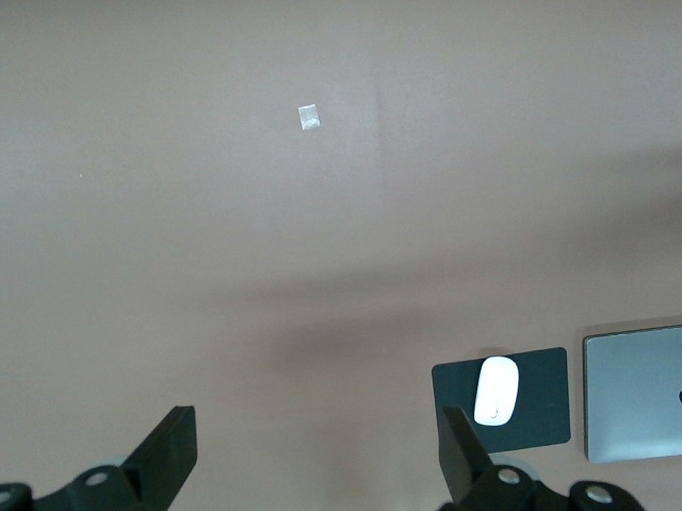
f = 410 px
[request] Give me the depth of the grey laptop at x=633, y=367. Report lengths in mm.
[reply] roughly 620 mm
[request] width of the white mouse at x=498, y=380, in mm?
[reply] roughly 59 mm
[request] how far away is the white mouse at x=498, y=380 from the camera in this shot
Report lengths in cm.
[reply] roughly 61.3 cm
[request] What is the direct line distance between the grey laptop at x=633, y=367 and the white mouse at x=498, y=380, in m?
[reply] roughly 0.210 m
